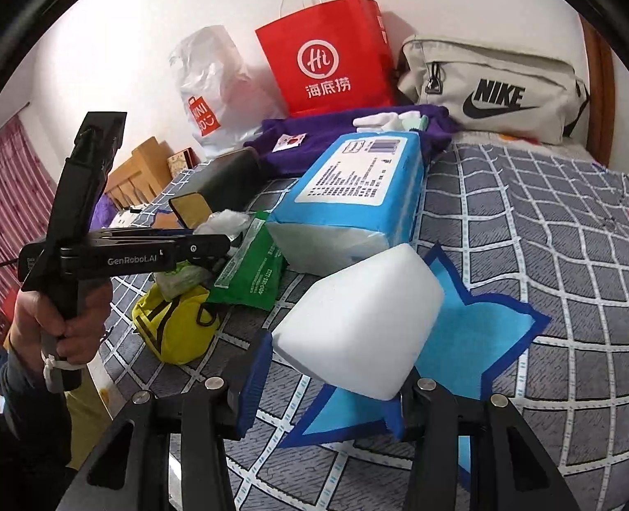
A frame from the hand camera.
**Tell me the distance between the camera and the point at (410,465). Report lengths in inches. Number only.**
3.2

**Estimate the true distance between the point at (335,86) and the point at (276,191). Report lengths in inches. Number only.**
10.7

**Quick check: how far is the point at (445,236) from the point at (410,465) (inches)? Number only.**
6.6

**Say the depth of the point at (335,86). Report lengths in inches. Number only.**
16.1

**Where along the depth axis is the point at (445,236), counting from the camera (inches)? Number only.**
7.4

